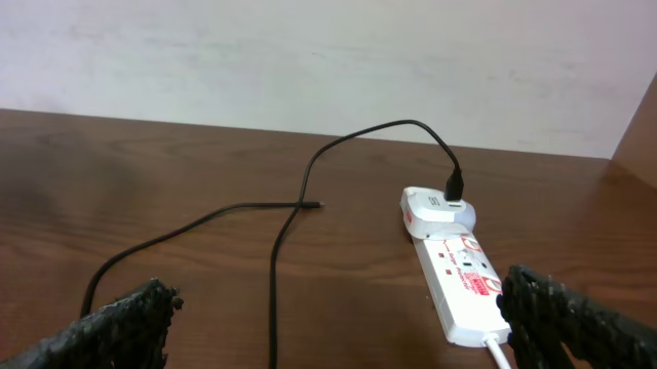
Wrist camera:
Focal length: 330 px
(1) Left or right: which way must the jaws travel to line up with the strip at (467, 287)?
Solution: right
(2) what sideways move puts the gripper in line with the adapter at (436, 209)?
Solution: right 111 mm
(3) What is the forward (approach-axis) distance from the jaw tips to the adapter at (436, 209)?
Solution: approximately 223 mm
(4) Along the line the hand is pointing, how far ahead of the fingertips does the strip at (467, 287) lie?
Solution: approximately 149 mm
